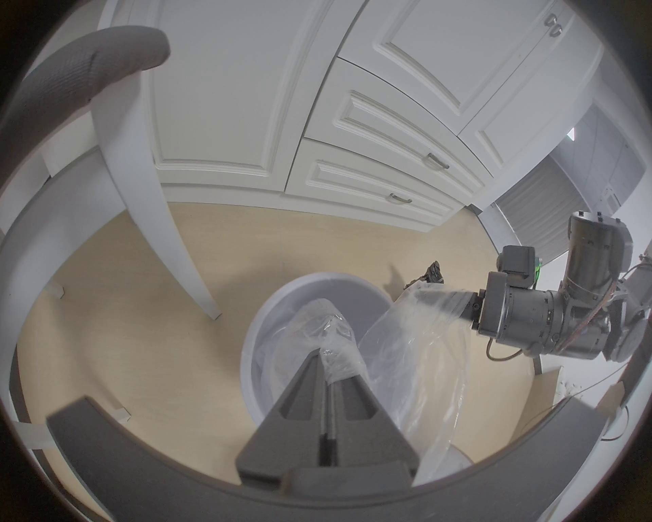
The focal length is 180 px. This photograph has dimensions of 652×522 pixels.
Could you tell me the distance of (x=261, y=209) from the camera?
533 mm

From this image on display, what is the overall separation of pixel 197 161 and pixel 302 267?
0.391 meters

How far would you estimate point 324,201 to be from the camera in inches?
22.14

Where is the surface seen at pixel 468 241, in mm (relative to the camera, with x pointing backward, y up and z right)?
(-1200, 173, 1176)

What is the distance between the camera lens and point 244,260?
43.7 cm

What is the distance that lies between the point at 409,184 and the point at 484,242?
1640 millimetres

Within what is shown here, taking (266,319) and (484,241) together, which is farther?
(484,241)

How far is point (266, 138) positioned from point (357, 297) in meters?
0.381

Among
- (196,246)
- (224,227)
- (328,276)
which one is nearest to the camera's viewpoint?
(328,276)

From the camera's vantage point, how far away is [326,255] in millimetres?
549

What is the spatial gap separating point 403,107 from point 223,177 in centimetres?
46.8

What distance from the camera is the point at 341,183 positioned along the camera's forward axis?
19.38 inches

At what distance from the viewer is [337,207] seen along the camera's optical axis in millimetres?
600

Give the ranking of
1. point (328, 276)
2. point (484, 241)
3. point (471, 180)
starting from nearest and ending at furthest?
point (328, 276) < point (471, 180) < point (484, 241)

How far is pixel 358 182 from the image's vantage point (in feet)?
1.645

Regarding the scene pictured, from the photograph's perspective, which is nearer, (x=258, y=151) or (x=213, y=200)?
(x=258, y=151)

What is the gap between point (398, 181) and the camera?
51.6 centimetres

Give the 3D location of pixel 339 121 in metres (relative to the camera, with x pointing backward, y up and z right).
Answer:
(-0.321, 0.306, 0.029)

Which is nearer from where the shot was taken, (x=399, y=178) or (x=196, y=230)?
(x=196, y=230)

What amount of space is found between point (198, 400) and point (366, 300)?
15.38 inches

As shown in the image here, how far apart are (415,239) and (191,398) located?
98.7 cm

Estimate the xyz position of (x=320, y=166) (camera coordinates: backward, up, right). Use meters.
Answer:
(-0.428, 0.252, -0.015)

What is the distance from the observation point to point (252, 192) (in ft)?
1.533
